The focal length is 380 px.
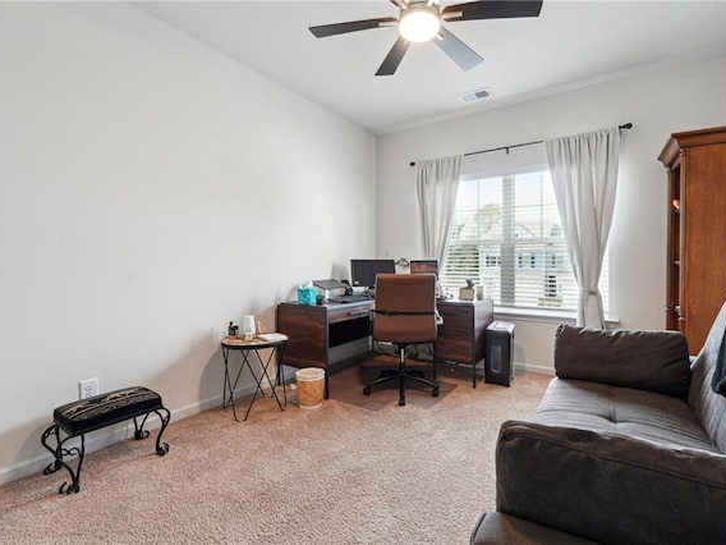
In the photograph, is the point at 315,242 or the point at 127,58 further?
the point at 315,242

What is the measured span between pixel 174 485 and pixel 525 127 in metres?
4.13

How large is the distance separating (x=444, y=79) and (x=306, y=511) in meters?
3.46

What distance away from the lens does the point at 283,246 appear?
3629 millimetres

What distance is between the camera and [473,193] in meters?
4.22

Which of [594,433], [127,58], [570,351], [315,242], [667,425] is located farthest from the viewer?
[315,242]

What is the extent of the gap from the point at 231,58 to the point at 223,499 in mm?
3150

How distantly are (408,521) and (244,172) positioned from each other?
2799 mm

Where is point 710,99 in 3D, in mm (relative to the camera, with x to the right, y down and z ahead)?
(2798, -1395, 2954)

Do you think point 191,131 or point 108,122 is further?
point 191,131

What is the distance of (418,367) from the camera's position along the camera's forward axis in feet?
13.0

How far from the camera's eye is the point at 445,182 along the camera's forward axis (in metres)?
4.28

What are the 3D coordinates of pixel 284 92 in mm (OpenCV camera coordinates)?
(-743, -1710, 3609)

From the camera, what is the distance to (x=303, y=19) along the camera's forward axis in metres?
2.61

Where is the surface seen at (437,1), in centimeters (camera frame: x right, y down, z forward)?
(41, -146, 202)

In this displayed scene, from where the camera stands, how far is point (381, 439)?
2.43 meters

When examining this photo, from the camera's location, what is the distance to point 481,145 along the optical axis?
13.4 feet

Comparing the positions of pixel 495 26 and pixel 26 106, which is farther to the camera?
pixel 495 26

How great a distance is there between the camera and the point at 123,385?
2.49 metres

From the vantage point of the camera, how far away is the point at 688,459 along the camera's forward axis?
2.14ft

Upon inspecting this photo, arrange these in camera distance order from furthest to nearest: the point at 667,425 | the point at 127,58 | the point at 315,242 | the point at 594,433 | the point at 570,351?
the point at 315,242 > the point at 127,58 > the point at 570,351 > the point at 667,425 > the point at 594,433

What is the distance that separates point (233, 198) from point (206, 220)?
12.6 inches

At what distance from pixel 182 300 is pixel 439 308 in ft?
7.29
